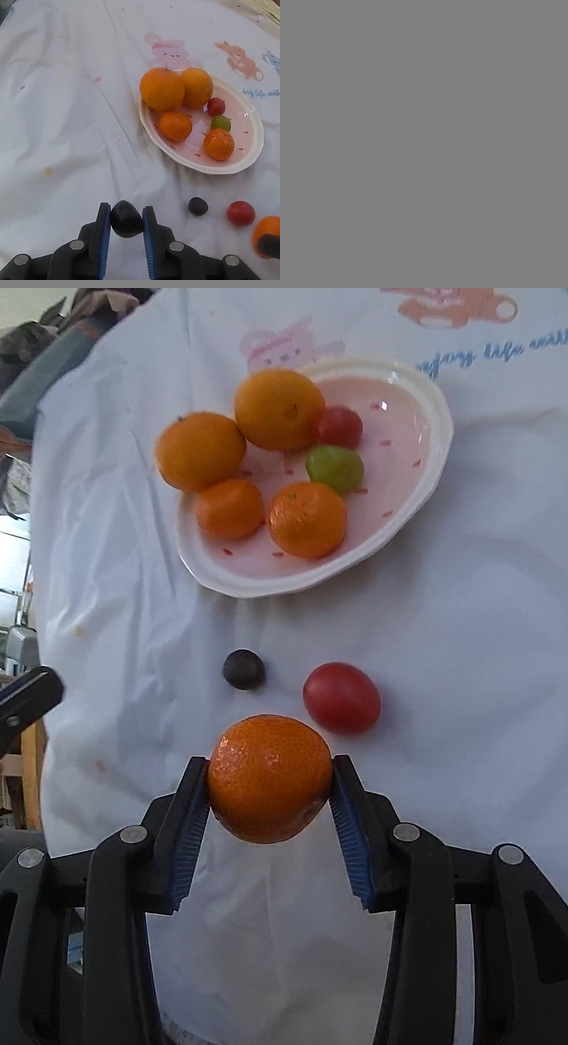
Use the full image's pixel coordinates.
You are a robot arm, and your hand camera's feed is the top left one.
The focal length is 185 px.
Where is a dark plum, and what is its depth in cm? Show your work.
Position in the image: (126, 223)
Opposite edges: (115, 204), (134, 235)
Size in the image = √((134 − 115)² + (235 − 204)²) = 36 px
Actual size ≈ 2.3 cm
Depth = focal length × actual size ÷ size in the image = 185 × 2.3 ÷ 36 = 11.8 cm
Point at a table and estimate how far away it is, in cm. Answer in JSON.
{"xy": [53, 128], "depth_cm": 22.7}
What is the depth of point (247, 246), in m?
0.180
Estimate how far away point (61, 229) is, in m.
0.177
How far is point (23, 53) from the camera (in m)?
0.278
